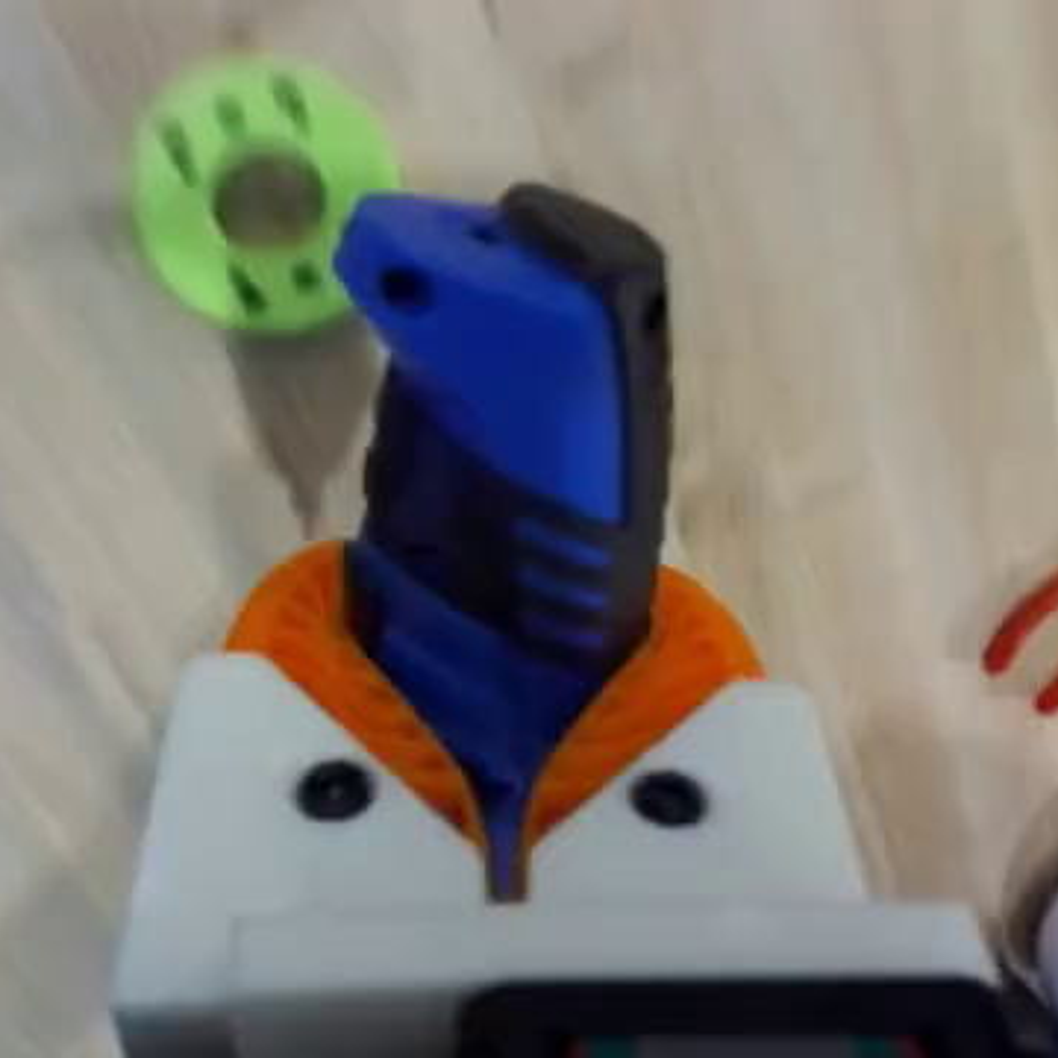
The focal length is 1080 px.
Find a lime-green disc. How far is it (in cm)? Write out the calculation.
Location: (263, 145)
Edge pixels: (206, 311), (302, 68)
Span in the image = √((302 − 206)² + (311 − 68)²) = 261 px
Physical span ≈ 8.4 cm
Depth = focal length × physical span / span in the image = 1080 × 8.4 / 261 = 34.8 cm
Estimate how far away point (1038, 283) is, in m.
0.46
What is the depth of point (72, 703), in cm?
41.0
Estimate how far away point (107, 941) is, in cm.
44.7
